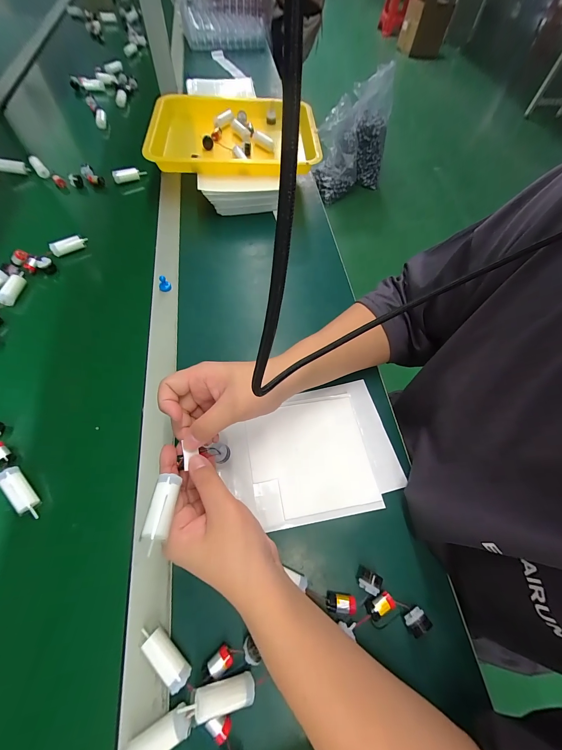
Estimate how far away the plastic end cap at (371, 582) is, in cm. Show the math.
Endpoints: (356, 574), (382, 589)
True size ≈ 3.1 cm
Size in the image = √((382 − 356)² + (589 − 574)²) = 30 px
Focal length ≈ 280 px
Depth = focal length × true size ÷ size in the image = 280 × 3.1 ÷ 30 = 28.9 cm
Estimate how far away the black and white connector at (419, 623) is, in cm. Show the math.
Endpoints: (408, 610), (424, 634)
True size ≈ 2.9 cm
Size in the image = √((424 − 408)² + (634 − 610)²) = 29 px
Depth = focal length × true size ÷ size in the image = 280 × 2.9 ÷ 29 = 28.0 cm
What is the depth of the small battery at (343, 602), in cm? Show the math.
Endpoints: (325, 603), (356, 603)
True size ≈ 3.1 cm
Size in the image = 356 − 325 = 31 px
Depth = focal length × true size ÷ size in the image = 280 × 3.1 ÷ 31 = 28.0 cm
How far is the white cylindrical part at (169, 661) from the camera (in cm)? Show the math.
Endpoints: (143, 629), (183, 687)
True size ≈ 6.6 cm
Size in the image = √((183 − 143)² + (687 − 629)²) = 70 px
Depth = focal length × true size ÷ size in the image = 280 × 6.6 ÷ 70 = 26.4 cm
